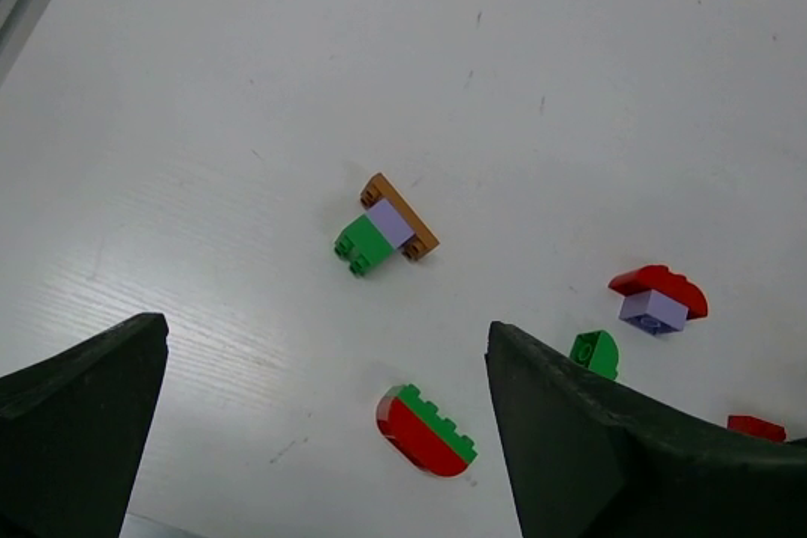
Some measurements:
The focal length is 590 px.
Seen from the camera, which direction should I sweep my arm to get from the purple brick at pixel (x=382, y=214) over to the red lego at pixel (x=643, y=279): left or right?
right

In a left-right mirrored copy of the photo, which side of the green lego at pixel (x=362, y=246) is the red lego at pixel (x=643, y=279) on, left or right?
left

